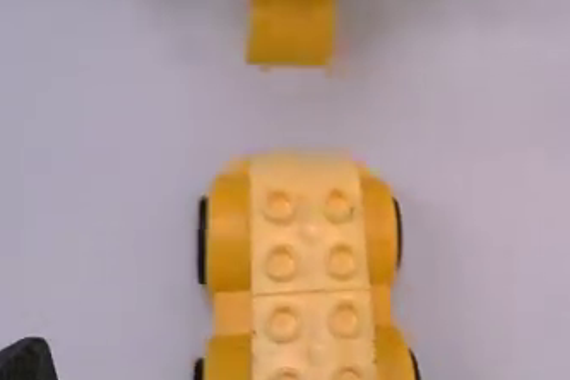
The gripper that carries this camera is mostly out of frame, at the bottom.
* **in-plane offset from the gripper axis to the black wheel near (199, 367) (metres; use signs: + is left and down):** [+0.049, +0.060]
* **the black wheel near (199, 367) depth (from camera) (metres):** 0.175
